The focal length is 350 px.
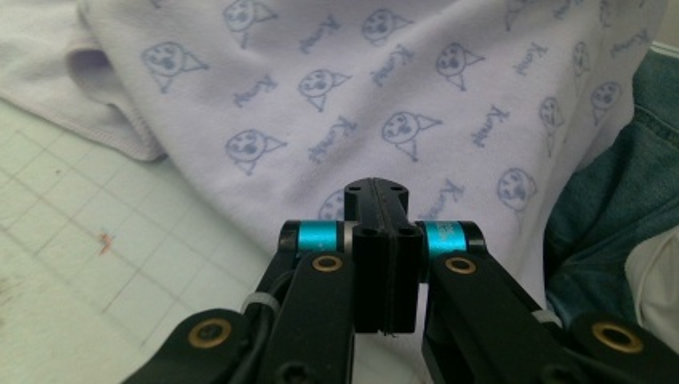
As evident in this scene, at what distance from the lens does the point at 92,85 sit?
19.9 centimetres

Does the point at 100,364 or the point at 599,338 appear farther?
the point at 100,364

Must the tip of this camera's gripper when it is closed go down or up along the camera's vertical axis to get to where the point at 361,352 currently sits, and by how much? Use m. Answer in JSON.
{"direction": "down", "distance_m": 0.053}

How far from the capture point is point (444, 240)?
0.08 m

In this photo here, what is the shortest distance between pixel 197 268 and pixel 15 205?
103 mm

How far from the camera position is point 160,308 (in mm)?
142

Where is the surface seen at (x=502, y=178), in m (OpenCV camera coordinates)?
(0.071, -0.006, 0.151)

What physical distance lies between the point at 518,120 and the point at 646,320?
15.9 centimetres

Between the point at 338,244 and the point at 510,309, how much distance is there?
1.55 inches

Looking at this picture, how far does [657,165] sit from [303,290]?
12.93 inches

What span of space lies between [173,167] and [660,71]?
0.38 metres

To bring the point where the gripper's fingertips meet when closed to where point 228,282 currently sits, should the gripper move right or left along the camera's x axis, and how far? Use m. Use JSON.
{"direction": "left", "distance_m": 0.056}

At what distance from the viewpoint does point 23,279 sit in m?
0.15

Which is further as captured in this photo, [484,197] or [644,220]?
[644,220]

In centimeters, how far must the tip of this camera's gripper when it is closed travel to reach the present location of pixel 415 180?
4.9

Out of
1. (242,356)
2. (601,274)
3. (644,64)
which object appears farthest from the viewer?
(644,64)

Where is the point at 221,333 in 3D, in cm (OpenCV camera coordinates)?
(-2.0, 2.4, 5.7)

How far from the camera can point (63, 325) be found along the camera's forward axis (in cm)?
14.1

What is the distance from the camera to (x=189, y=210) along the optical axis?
6.40 inches

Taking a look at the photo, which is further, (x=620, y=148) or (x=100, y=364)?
(x=620, y=148)

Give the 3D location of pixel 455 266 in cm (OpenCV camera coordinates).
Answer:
(2.5, 1.6, 7.5)

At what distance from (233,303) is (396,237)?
91 millimetres

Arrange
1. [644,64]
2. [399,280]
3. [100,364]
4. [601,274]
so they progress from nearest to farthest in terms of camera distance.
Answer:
[399,280], [100,364], [601,274], [644,64]

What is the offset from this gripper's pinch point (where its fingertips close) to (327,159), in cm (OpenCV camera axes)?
(-1.5, -2.2, 4.0)

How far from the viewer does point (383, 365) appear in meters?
0.12

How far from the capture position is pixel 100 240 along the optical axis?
0.16m

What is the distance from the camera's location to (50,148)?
18.5 centimetres
